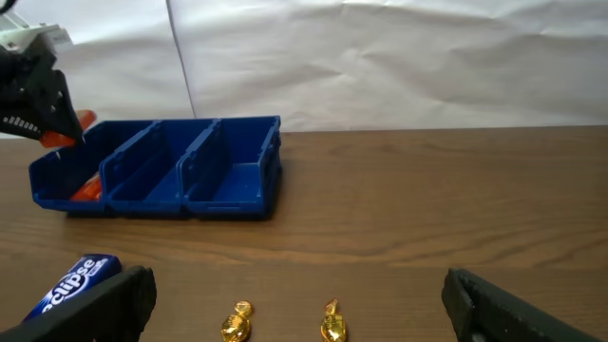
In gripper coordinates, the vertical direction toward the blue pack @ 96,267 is down.
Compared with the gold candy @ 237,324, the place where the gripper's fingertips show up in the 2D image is higher.
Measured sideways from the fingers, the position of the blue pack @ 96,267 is 20.3cm left.
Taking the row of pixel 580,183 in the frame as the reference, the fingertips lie below it.
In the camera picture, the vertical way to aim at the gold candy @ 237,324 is down.
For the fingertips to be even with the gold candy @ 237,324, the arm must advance 9.2cm.
